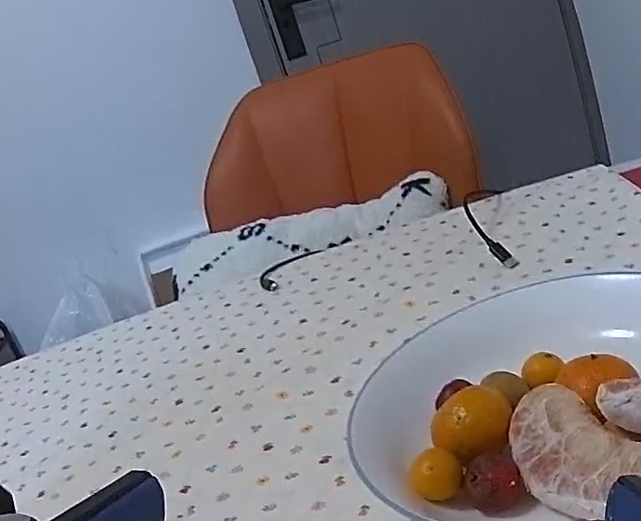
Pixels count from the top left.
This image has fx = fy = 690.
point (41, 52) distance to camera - 177.9 centimetres
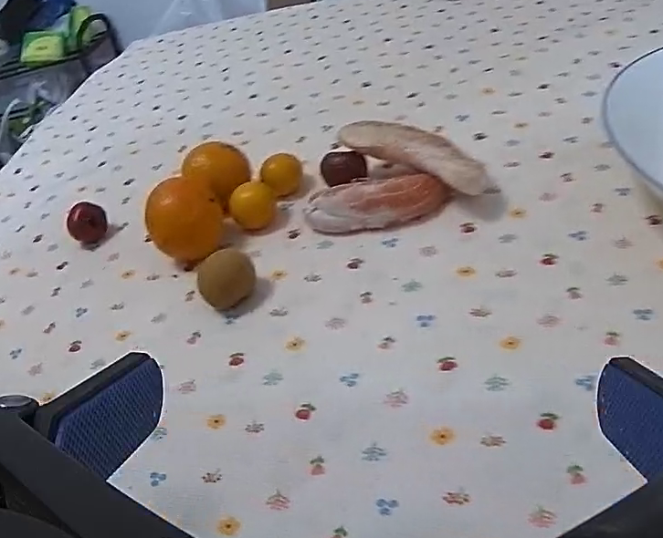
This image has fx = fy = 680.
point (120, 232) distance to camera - 39.0 centimetres
